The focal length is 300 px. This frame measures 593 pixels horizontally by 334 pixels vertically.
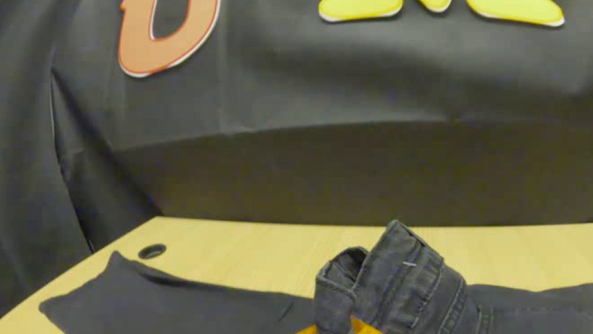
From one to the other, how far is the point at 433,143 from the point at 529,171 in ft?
0.610

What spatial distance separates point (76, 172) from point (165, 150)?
1.327 feet

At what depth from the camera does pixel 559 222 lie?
39.3 centimetres

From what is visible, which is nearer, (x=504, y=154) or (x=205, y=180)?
(x=504, y=154)

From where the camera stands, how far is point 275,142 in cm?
52.6

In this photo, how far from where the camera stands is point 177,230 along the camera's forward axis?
65.7 cm

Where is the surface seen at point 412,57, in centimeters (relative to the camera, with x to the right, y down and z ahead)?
(16.7, -19.8, 40.4)

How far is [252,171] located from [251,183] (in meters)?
0.032

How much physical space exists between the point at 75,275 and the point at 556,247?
0.953 meters

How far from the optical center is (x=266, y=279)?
42.3 centimetres

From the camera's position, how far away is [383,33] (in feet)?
1.322

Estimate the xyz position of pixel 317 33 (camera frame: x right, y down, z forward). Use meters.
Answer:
(0.028, -0.244, 0.434)

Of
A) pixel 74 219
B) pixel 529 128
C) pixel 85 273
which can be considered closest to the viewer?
pixel 529 128

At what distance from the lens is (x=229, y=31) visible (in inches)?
18.56

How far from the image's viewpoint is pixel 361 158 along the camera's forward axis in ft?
1.629

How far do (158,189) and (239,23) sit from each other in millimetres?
471

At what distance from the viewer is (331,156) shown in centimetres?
51.1

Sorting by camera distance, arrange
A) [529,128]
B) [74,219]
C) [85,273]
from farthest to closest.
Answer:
1. [74,219]
2. [85,273]
3. [529,128]

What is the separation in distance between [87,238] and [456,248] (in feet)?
3.410

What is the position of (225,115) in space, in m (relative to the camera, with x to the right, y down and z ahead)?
(-0.128, -0.109, 0.530)

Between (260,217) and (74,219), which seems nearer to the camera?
(260,217)

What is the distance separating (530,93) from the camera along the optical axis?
35.5 cm

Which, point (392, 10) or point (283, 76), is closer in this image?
point (392, 10)
